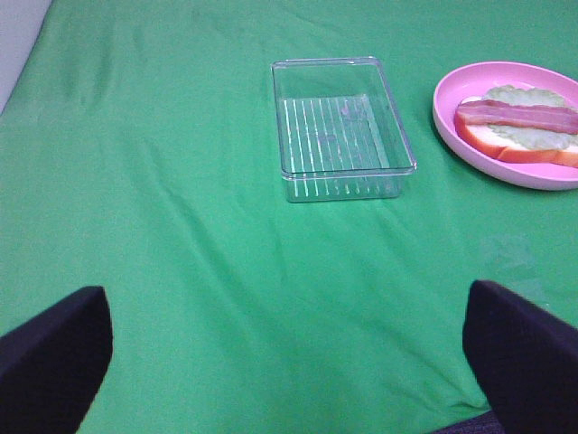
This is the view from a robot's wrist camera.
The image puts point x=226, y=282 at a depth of 402 millimetres.
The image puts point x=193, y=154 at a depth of 506 millimetres.
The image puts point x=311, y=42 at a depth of 658 millimetres.
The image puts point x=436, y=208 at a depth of 463 millimetres.
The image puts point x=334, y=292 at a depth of 399 millimetres.
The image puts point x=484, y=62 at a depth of 578 millimetres.
